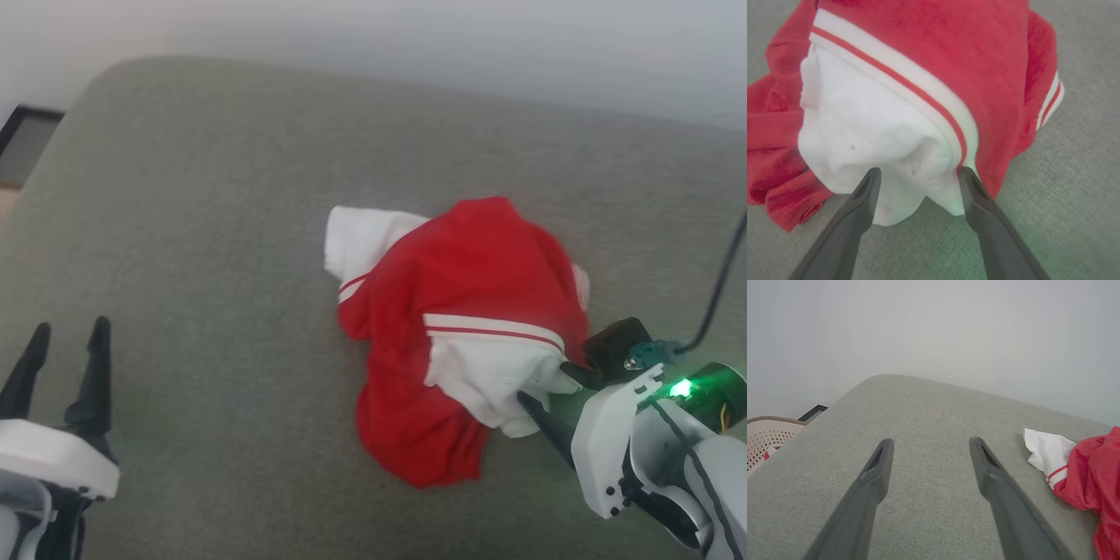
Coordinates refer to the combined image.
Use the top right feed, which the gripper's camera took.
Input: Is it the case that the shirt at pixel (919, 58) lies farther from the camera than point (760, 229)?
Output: No.
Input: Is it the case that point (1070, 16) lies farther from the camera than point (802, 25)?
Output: Yes.
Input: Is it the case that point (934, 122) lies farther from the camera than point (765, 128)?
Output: No.
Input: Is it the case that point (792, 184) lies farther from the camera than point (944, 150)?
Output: Yes.
